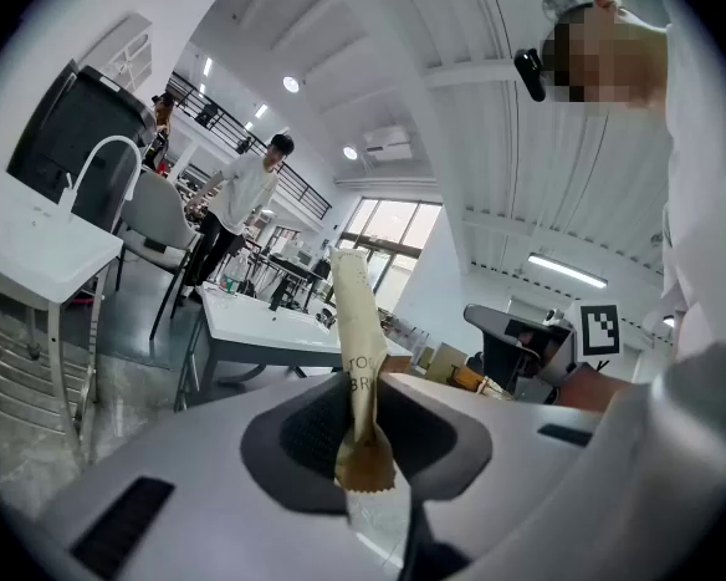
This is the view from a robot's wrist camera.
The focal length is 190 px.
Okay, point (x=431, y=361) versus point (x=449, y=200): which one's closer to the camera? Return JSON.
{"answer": "point (x=449, y=200)"}

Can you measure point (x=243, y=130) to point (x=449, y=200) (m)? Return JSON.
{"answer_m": 5.97}

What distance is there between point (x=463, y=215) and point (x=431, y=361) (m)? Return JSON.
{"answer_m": 3.00}

